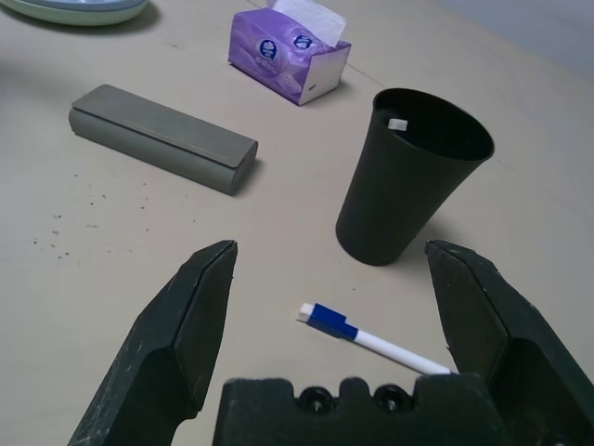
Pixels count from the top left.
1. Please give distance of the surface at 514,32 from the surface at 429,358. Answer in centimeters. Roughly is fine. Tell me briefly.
It's about 144 centimeters.
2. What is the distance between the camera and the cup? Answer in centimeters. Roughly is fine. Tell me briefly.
It's about 22 centimeters away.
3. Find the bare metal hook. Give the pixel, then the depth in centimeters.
I don't see the bare metal hook anywhere in the frame.
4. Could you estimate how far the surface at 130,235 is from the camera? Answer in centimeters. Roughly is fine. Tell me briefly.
I'd say 25 centimeters.
